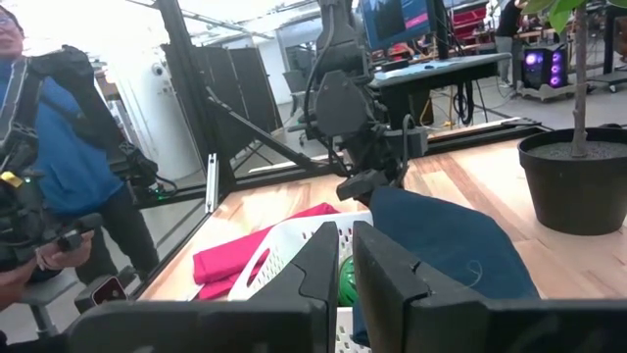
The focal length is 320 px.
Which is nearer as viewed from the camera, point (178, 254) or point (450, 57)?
point (178, 254)

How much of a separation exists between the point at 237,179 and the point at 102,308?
80.7 centimetres

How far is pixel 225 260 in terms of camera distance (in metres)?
0.465

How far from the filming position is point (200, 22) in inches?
148.59

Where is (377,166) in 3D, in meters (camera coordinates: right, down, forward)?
(0.082, -0.016, 0.413)

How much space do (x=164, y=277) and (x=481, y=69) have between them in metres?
1.187

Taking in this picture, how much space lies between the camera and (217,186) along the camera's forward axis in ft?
2.582

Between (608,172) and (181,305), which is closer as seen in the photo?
(181,305)

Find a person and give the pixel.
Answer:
(49, 147)

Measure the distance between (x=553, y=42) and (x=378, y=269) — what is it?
4.692 meters

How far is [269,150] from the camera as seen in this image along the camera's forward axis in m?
0.881

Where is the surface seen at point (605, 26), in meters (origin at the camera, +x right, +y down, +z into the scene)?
(3.169, -1.641, 3.430)

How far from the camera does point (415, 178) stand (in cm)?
62.3

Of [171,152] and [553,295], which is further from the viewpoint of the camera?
[171,152]

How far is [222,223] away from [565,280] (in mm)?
548

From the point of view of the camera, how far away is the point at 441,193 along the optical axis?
1.770 feet

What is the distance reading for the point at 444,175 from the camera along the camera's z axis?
0.606 meters

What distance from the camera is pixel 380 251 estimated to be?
0.081 meters
